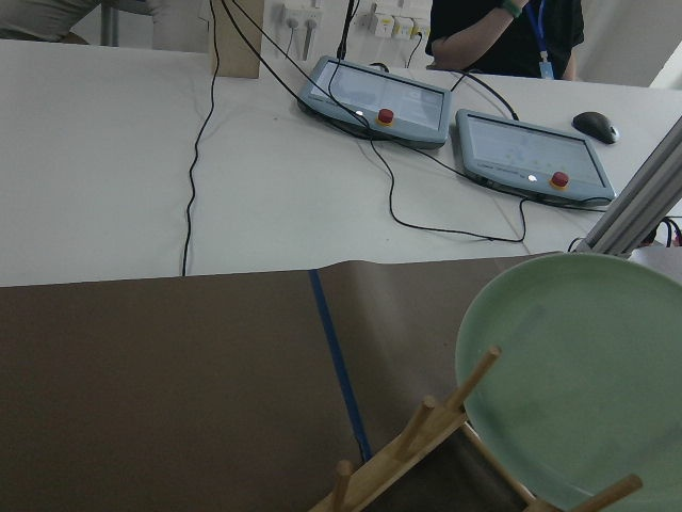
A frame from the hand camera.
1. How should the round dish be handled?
Grip the rim gently.
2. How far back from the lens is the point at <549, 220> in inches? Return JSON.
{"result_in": 34.9}
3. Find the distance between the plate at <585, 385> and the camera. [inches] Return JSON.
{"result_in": 14.4}
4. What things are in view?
A green plate, a wooden rack, two control panels with red buttons, a black mouse, cables, blue tape and part of a person are in view.
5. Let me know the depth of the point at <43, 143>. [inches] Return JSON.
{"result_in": 29.7}
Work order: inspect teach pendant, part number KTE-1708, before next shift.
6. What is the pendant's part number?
KTE-1708
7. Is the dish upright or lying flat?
It is propped upright in a wooden rack.
